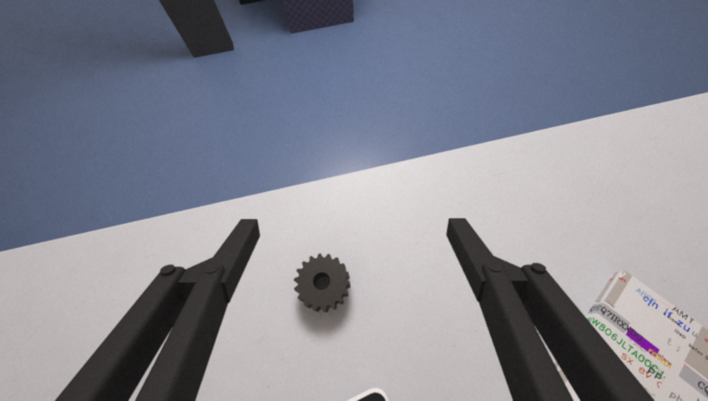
### End effector frame, image vertical: up or down toward the gear? Tell me briefly.
In the picture, down.

### End effector frame, image vertical: up or down toward the spot at column 431, row 293? Tell me briefly.
In the picture, down.

### End effector frame, image vertical: up or down toward the spot at column 266, row 287? Tell me briefly.
In the picture, down.

### End effector frame, image vertical: up or down toward the spot at column 10, row 368? Tell me briefly.
In the picture, down.

### If you want to line up with the gear, is it a left or a right move? Tell me briefly.
Left, no doubt.

### How far must the end effector move forward until its tips are level with the spot at column 266, row 287? Tell me briefly.
I'd say 3.2 inches.

